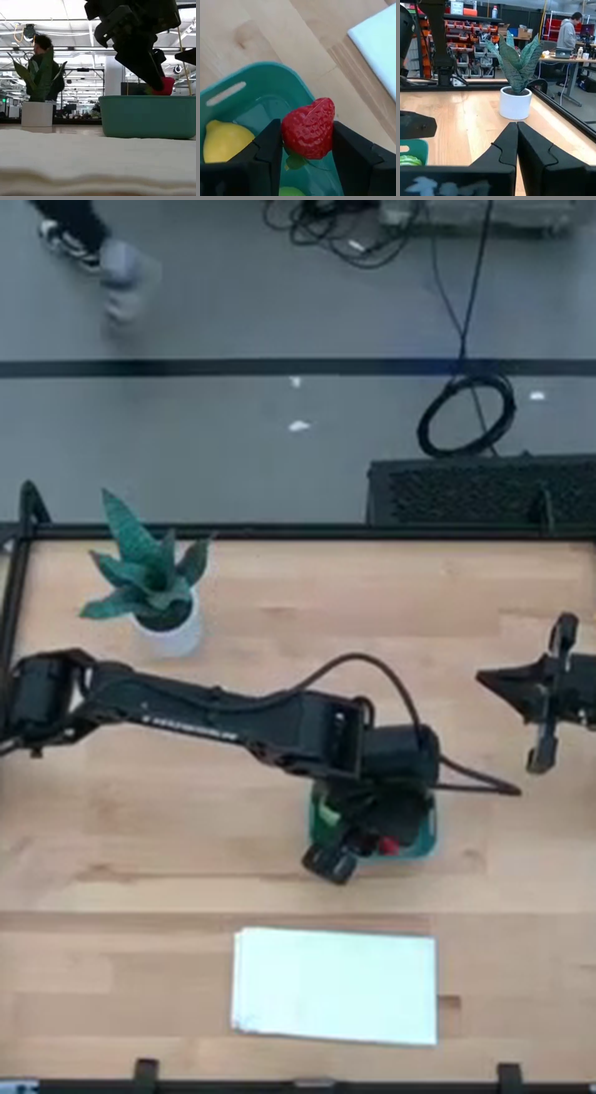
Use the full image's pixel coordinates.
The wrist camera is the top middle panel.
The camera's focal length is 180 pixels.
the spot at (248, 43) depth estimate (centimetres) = 18.7
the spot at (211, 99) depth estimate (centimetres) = 13.9
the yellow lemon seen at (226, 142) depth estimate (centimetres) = 13.2
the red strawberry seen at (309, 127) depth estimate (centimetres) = 9.3
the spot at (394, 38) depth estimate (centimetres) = 18.7
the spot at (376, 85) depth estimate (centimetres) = 18.7
